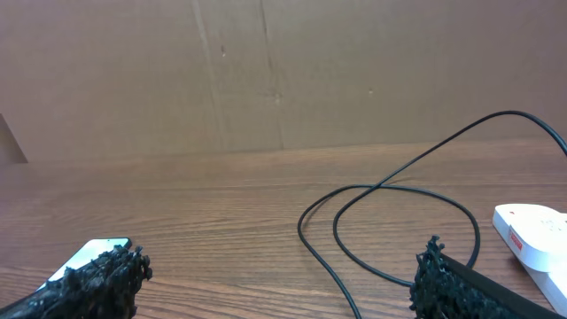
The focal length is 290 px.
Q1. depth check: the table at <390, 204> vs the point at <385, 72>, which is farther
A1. the point at <385, 72>

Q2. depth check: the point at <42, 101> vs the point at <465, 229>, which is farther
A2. the point at <42, 101>

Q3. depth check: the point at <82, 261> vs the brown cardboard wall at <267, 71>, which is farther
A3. the brown cardboard wall at <267, 71>

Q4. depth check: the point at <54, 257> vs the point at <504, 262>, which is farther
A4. the point at <54, 257>

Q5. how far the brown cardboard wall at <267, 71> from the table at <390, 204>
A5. approx. 35.7 centimeters

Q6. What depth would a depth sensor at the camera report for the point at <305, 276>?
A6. approx. 32.6 centimeters

